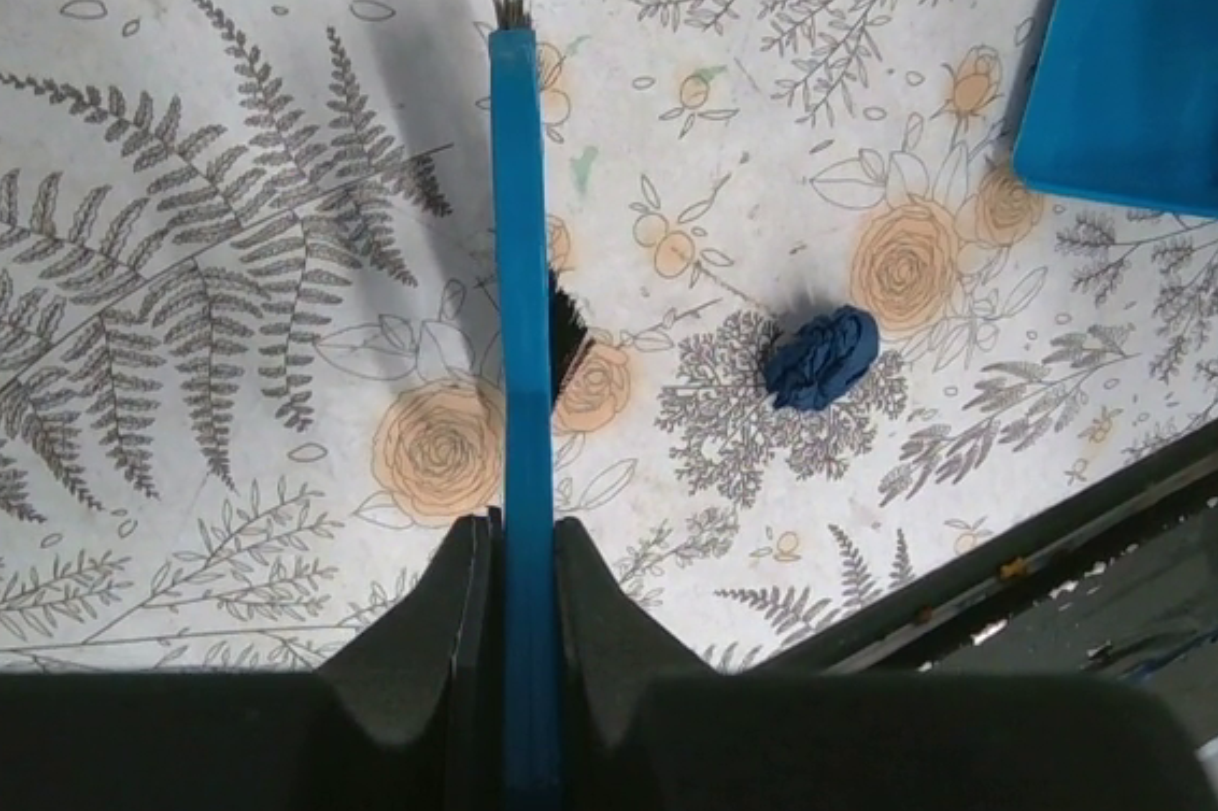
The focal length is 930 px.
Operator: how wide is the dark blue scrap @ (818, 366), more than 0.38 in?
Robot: yes
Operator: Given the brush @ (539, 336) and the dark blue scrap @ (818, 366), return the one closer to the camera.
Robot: the brush
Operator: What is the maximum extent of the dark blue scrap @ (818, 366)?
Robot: roughly 1.3 in
